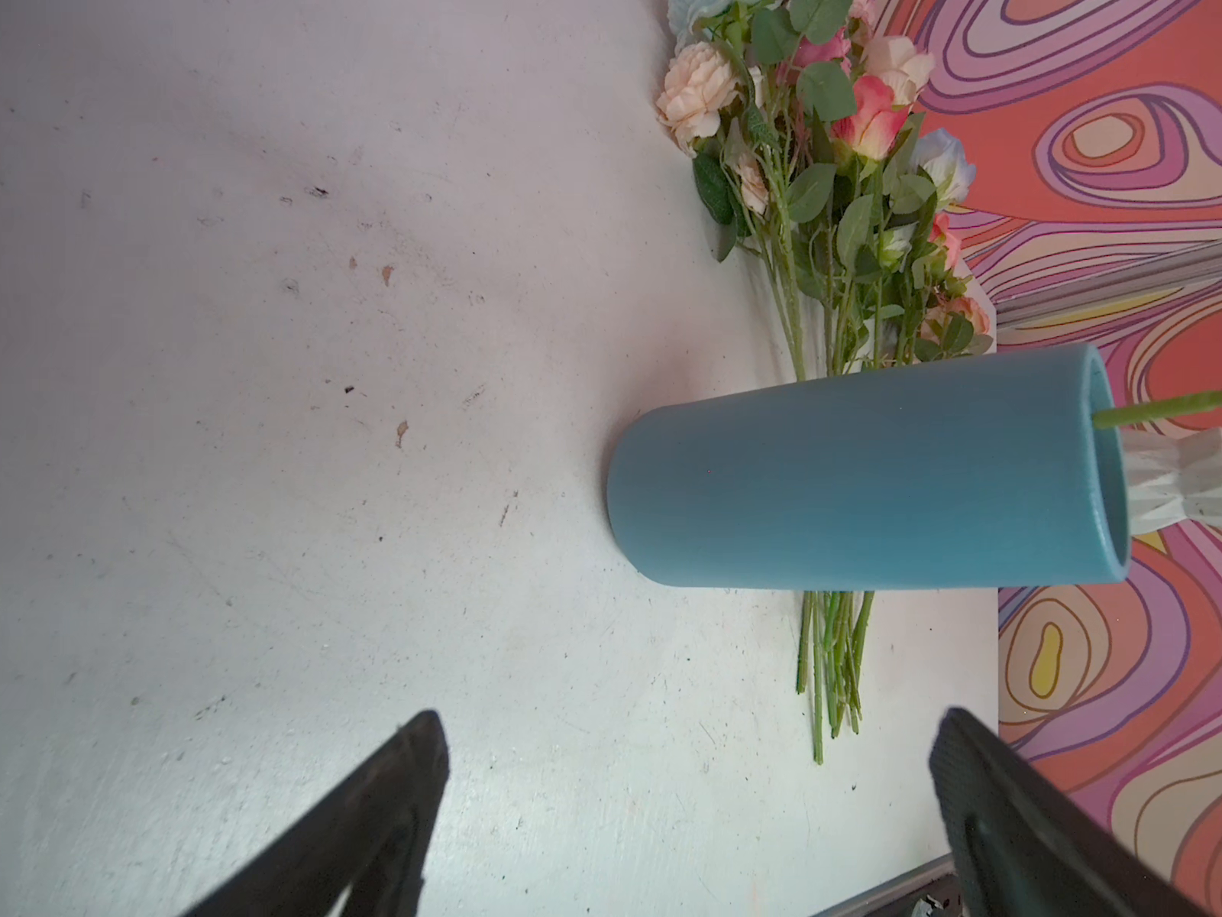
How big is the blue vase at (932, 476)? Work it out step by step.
Actual size ~ 21.6 cm
Opposite edges: (608, 505), (1122, 460)
Size in the image = sqrt((1122 - 608)**2 + (505 - 460)**2) = 516 px
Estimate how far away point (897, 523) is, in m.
0.17
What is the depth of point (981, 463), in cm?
15.5
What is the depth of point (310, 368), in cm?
19.7
